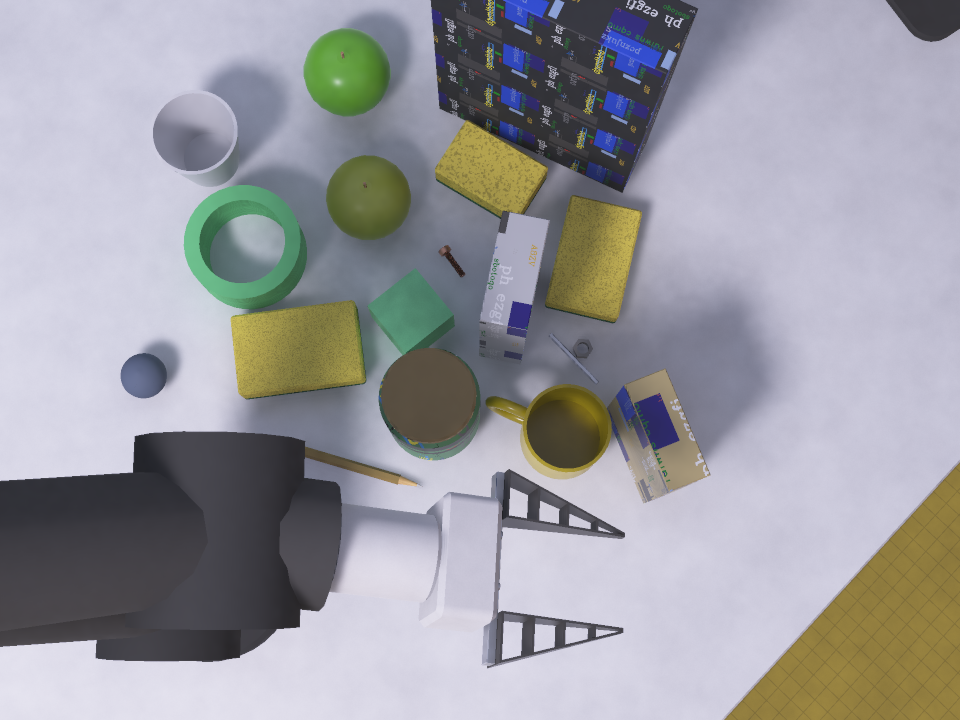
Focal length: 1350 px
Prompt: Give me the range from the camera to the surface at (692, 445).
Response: roughly 104 centimeters

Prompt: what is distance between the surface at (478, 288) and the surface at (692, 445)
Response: roughly 28 centimeters

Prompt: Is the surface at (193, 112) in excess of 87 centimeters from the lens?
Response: yes

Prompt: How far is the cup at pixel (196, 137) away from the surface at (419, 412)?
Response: roughly 37 centimeters

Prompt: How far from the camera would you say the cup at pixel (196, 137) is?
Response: roughly 125 centimeters

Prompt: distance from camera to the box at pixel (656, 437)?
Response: roughly 105 centimeters

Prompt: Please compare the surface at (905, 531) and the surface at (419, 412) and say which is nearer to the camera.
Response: the surface at (419, 412)

